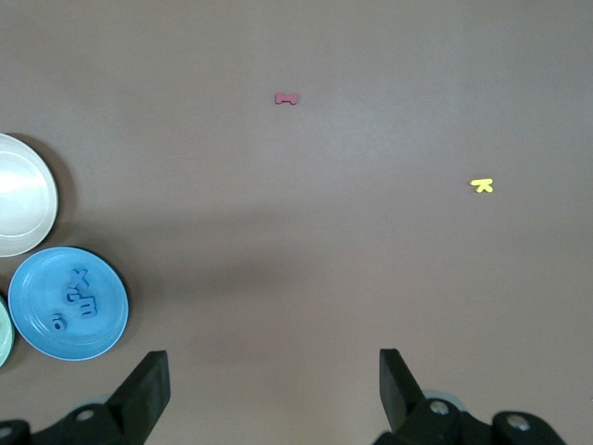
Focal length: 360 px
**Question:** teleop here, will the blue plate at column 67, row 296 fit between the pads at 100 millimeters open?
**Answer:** no

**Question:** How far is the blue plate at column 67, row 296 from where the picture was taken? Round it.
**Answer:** Depth: 0.60 meters.

